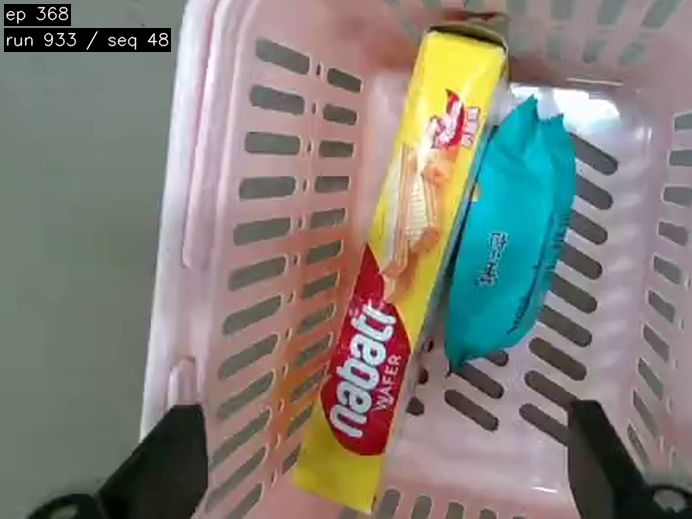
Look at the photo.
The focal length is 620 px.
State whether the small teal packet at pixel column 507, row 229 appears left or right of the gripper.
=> right
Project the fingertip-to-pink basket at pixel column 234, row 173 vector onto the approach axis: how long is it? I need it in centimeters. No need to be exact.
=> 6 cm
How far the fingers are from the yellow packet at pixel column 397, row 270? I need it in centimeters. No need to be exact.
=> 9 cm
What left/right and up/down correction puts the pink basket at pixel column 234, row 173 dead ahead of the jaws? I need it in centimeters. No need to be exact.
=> 6 cm left, 5 cm up
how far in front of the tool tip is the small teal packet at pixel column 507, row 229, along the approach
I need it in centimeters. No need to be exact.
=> 13 cm
